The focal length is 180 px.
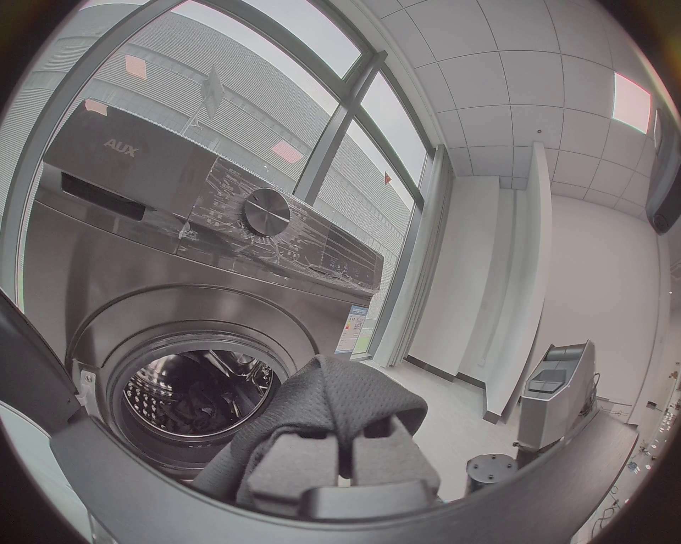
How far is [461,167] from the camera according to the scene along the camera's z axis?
223.8cm

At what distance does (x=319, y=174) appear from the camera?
95.9cm

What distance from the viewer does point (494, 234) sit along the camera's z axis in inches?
77.40

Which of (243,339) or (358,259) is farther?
(358,259)

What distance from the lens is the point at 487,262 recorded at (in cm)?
196.2

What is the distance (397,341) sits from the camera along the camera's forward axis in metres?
1.82

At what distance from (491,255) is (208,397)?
2824 millimetres

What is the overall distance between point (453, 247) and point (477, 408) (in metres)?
1.97

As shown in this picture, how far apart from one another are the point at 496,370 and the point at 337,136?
2.85 m

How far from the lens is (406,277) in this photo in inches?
75.25

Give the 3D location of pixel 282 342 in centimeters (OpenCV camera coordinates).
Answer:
(-9.3, 11.7, 28.1)

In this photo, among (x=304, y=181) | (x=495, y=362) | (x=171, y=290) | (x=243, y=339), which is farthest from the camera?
(x=495, y=362)

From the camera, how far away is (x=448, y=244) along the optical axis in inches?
91.88

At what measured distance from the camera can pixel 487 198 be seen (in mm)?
2082

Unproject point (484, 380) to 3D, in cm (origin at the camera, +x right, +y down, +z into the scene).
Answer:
(186.6, 142.3, 176.4)

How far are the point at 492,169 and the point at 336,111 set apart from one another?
2.40 m

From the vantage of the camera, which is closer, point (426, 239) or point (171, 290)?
point (171, 290)

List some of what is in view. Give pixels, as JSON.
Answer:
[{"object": "grid ceiling", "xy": [540, 84]}, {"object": "flat light panel", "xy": [632, 102]}]
